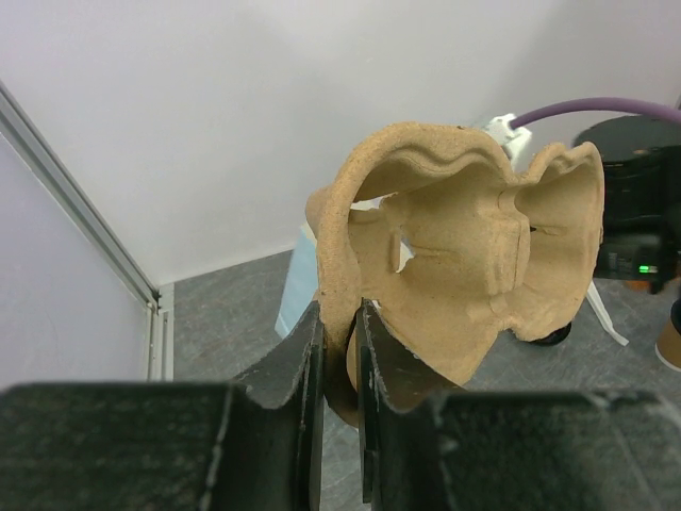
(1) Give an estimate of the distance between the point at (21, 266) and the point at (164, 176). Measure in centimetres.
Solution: around 25.2 cm
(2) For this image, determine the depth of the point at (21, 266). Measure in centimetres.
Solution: around 52.8 cm
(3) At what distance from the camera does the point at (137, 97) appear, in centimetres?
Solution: around 60.4 cm
